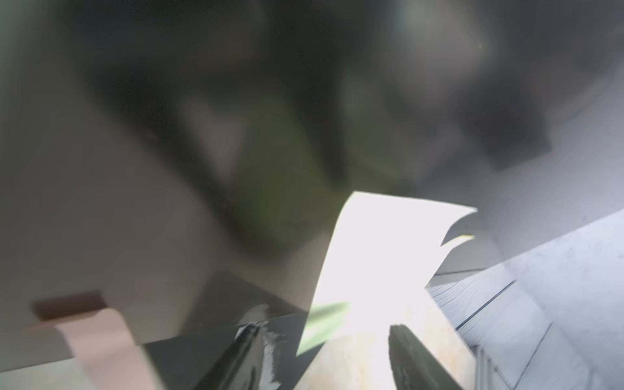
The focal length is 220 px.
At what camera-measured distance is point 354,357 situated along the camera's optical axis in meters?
0.40

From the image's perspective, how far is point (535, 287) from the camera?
22.93 inches

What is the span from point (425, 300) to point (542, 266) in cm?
30.2

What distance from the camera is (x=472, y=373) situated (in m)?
0.60

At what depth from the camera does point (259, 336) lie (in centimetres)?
8.7

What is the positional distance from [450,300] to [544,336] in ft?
0.73

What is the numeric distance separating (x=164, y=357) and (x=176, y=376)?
0.076 feet

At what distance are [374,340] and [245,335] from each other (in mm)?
446

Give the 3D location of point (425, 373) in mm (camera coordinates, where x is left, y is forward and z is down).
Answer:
(-31, 63, 46)

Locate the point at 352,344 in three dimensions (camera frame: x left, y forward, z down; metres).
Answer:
(-0.067, 0.408, 0.249)

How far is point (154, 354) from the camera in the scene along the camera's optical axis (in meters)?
0.24

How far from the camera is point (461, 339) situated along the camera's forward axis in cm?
71.5

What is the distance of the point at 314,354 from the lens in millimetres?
348

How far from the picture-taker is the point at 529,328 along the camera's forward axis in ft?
1.99

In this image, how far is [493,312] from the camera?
2.129 ft

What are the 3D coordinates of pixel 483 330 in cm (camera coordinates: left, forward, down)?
(-51.3, 67.3, 37.1)
